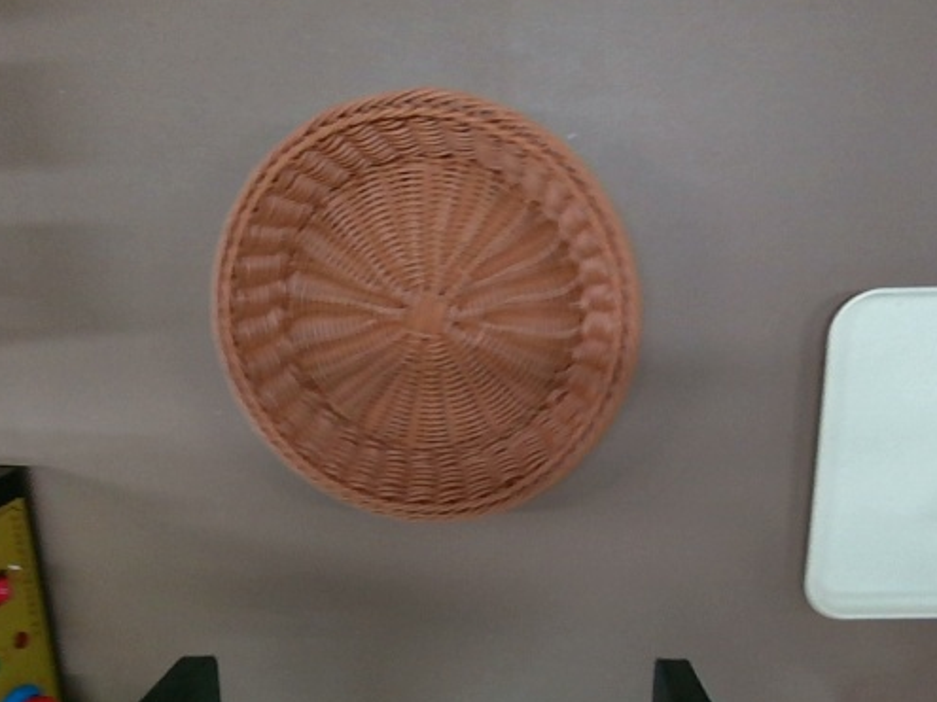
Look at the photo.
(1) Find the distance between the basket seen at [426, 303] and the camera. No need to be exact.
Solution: 54 centimeters
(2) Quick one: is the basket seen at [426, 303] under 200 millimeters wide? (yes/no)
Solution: No
